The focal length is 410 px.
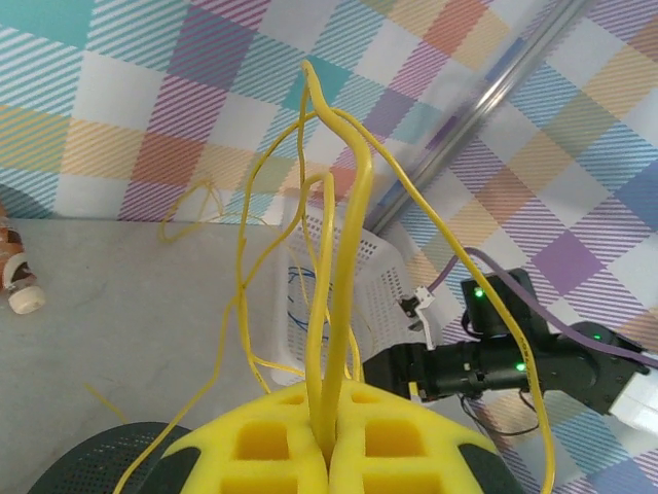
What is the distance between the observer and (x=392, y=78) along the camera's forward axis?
670 mm

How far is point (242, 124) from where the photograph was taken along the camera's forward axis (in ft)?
1.973

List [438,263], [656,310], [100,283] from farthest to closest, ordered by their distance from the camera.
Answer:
[438,263] > [656,310] > [100,283]

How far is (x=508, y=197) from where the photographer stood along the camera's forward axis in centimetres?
80.4

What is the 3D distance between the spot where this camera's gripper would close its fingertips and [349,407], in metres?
0.018

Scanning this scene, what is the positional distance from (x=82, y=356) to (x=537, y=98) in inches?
33.68

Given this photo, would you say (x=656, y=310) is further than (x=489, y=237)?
No

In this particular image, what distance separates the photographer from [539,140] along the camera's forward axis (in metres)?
0.762

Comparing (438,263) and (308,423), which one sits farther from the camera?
(438,263)

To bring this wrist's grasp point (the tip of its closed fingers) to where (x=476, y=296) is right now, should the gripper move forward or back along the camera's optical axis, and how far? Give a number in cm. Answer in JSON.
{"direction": "forward", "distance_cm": 34.0}

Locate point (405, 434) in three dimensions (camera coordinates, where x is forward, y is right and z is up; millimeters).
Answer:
(71, 15, -33)

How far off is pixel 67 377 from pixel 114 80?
0.342m

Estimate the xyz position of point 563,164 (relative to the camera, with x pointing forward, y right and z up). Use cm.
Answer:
(73.1, 44.0, 15.4)

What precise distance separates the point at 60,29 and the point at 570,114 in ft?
2.563

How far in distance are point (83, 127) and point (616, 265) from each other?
0.830 metres

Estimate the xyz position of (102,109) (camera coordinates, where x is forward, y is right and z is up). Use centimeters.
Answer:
(48.7, -26.9, 16.9)

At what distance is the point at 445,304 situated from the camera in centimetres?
90.4

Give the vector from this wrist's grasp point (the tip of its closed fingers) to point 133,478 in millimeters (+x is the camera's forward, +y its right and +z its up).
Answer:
(263, -170, -169)

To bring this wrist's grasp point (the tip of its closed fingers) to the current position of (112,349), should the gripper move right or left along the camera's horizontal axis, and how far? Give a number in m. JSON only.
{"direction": "left", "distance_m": 0.258}

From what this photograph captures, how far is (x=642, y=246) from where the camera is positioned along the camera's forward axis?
2.135 ft

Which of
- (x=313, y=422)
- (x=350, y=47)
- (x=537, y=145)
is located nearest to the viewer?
(x=313, y=422)

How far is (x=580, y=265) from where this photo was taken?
28.12 inches

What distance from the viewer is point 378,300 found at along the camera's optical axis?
2.588 feet

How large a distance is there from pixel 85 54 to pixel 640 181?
2.657 feet

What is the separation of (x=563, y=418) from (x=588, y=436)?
1.72 inches

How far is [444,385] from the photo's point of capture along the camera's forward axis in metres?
0.453
